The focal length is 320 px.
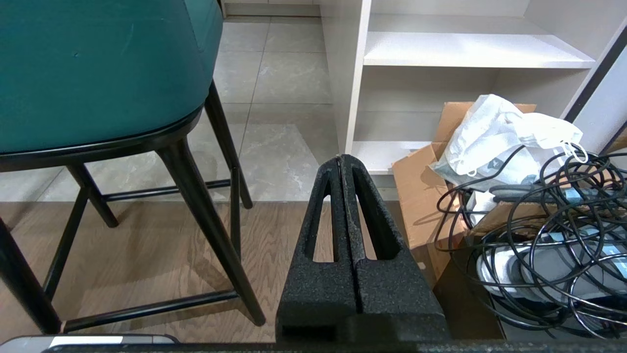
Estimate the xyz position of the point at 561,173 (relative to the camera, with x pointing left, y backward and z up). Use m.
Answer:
(-0.475, -0.603, 0.008)

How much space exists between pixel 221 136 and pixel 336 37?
610 mm

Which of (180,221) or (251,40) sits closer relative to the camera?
(180,221)

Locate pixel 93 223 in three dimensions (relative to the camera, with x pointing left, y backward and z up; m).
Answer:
(0.651, -0.919, -0.134)

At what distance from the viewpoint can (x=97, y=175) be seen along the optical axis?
1.063 meters

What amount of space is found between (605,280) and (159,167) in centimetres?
117.4

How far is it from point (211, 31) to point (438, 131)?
2.027ft

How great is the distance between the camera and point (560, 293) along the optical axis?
0.452 metres

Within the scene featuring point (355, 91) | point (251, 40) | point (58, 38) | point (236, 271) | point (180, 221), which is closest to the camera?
point (58, 38)

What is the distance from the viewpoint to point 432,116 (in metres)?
1.152

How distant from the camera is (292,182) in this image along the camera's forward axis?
41.72 inches

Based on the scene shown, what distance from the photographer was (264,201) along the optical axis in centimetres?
99.3

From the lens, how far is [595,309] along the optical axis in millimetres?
439

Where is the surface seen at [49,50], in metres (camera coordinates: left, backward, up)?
(0.208, -0.244, 0.099)

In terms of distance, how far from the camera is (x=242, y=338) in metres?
0.705

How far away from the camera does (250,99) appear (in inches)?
56.69

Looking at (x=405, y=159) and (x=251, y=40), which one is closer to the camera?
(x=405, y=159)

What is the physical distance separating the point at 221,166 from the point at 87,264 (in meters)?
0.474

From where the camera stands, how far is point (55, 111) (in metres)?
0.281

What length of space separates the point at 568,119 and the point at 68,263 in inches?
54.28

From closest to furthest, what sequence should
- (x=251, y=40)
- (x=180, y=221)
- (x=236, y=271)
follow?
1. (x=236, y=271)
2. (x=180, y=221)
3. (x=251, y=40)

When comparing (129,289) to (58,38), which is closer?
(58,38)

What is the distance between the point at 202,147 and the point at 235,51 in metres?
0.885
